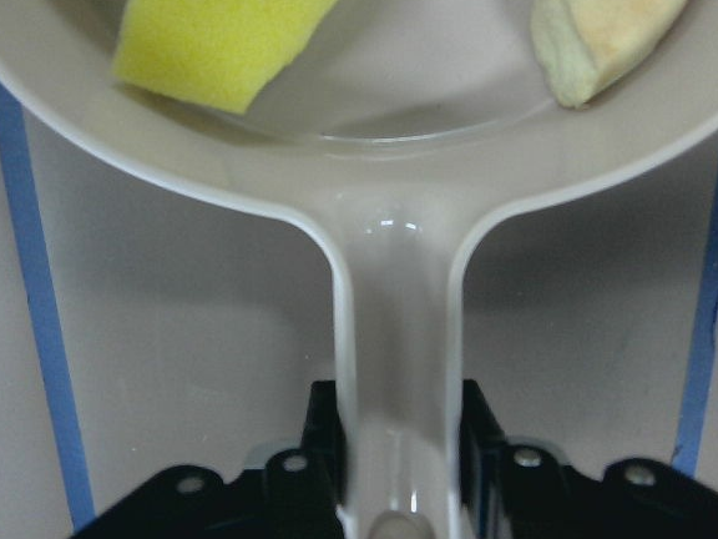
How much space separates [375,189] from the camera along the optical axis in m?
0.161

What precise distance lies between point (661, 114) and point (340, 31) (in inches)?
3.69

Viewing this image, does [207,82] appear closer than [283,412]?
Yes

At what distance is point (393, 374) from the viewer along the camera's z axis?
0.142 meters

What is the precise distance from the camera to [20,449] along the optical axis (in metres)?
0.217

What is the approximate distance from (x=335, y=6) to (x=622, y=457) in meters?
0.198

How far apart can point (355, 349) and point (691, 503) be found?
0.241 ft

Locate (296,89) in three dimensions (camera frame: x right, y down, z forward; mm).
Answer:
(-20, -56, 183)

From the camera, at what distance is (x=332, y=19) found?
0.582 ft

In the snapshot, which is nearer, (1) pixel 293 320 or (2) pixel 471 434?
(2) pixel 471 434

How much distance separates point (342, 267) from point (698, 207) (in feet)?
0.451

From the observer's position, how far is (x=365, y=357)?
0.464 ft

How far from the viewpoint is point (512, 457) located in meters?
0.107

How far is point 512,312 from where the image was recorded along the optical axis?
0.687ft

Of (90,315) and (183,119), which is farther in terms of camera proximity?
(90,315)

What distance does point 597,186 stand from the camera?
0.452ft

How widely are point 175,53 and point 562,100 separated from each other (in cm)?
11.3

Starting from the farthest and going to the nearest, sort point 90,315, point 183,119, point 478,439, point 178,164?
point 90,315 → point 183,119 → point 178,164 → point 478,439

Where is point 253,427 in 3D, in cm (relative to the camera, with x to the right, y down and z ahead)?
(-3.9, 5.9, 21.8)

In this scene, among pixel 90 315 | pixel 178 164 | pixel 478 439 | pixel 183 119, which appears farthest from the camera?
pixel 90 315

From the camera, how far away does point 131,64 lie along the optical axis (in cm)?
15.3

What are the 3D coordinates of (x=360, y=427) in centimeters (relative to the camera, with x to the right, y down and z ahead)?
(0.0, 3.7, 13.8)

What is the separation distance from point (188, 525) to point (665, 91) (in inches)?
5.96
